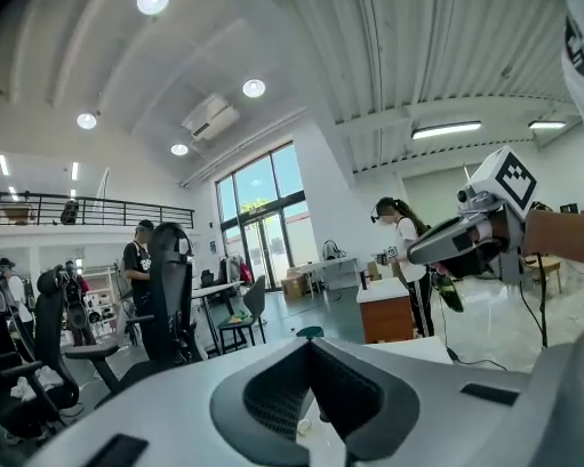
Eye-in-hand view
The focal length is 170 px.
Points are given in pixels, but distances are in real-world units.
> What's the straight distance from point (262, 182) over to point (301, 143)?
161.7 cm.
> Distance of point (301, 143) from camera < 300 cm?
No.
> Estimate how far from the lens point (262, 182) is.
521.3 cm.
